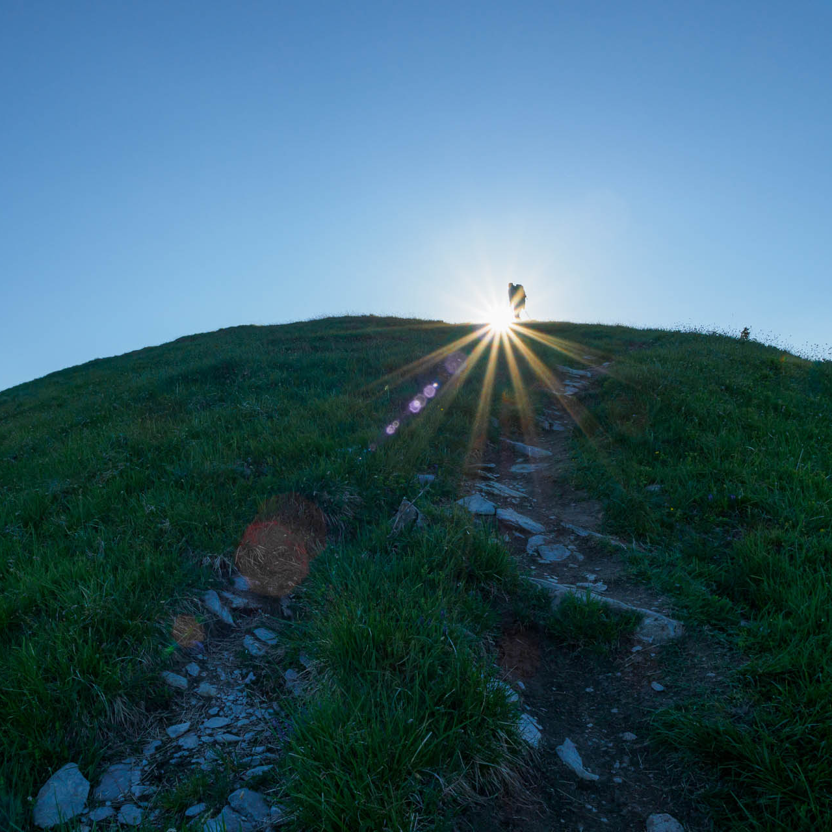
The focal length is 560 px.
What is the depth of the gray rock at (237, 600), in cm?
460.9
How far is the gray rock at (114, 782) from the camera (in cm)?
298.2
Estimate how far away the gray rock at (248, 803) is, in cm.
275.0
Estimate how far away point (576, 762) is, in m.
3.11
